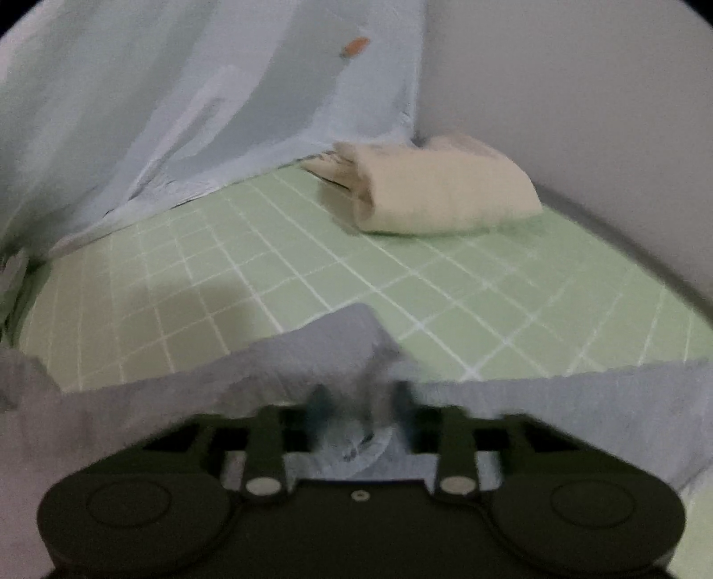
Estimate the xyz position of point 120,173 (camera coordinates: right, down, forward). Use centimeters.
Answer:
(-29.2, -16.5, 29.7)

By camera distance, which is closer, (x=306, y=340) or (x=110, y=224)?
(x=306, y=340)

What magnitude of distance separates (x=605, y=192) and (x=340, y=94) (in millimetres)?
401

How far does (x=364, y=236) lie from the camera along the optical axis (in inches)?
11.21

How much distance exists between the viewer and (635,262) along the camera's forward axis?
0.28 meters

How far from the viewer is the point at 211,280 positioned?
238mm

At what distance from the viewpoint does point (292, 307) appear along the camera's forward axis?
0.22m

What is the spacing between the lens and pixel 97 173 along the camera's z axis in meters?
0.28

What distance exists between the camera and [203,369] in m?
0.17

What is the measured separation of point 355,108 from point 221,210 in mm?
279

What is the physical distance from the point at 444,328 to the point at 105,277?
0.30 metres

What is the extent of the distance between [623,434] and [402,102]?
1.825 ft

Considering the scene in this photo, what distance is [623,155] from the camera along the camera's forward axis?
28.4 centimetres

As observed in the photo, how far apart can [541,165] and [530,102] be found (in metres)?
0.09

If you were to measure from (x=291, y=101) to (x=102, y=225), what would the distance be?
293 mm

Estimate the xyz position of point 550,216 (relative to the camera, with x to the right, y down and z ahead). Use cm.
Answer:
(22.4, -11.2, 34.2)

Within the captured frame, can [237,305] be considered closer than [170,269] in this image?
Yes

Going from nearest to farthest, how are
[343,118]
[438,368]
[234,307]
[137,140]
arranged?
[438,368]
[234,307]
[137,140]
[343,118]

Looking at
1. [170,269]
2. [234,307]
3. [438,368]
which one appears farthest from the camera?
[170,269]

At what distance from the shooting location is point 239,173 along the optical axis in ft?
1.25

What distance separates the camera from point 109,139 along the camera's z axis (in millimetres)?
260

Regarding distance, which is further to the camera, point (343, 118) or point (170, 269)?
point (343, 118)

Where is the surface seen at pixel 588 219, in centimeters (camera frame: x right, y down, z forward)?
(28.9, -11.6, 34.5)
